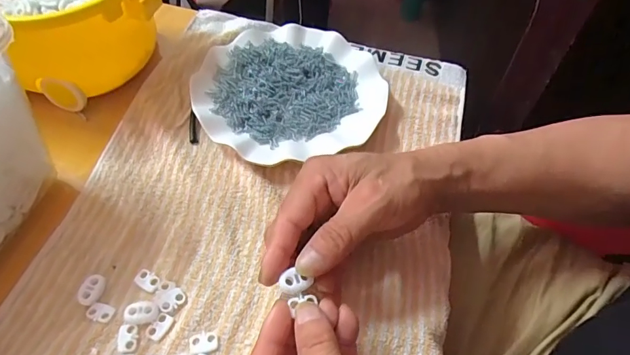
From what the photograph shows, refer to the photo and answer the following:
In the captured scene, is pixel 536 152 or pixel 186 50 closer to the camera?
pixel 536 152

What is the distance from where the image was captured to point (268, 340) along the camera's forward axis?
0.787ft

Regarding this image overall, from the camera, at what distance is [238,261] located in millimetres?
326

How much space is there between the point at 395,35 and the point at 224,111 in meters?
1.391

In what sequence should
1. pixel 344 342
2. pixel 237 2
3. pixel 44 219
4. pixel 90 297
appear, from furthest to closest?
pixel 237 2 → pixel 44 219 → pixel 90 297 → pixel 344 342

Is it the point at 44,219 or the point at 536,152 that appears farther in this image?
the point at 44,219

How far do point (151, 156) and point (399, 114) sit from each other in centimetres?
23.5

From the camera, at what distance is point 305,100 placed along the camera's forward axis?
1.371 ft

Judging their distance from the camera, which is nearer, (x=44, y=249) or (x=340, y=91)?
(x=44, y=249)

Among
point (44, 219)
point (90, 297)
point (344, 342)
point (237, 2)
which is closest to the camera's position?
point (344, 342)

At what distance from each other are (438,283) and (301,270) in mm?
123

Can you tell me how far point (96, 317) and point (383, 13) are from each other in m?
1.486

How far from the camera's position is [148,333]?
11.43 inches

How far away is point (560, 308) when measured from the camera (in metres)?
0.366

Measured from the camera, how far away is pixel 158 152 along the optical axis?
38.2 cm

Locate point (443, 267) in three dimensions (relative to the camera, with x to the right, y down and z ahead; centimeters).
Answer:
(10.1, 7.1, 33.4)

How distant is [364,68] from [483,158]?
0.180 metres

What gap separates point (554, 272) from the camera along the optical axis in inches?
14.90

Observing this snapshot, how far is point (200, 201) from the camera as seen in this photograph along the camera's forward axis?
1.152ft

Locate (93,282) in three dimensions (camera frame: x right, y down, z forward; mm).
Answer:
(-159, 75, 306)

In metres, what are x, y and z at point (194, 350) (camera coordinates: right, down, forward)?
(-0.080, 0.115, 0.284)

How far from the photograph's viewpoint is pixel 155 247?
0.329m

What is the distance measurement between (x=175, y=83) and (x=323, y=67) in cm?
15.3
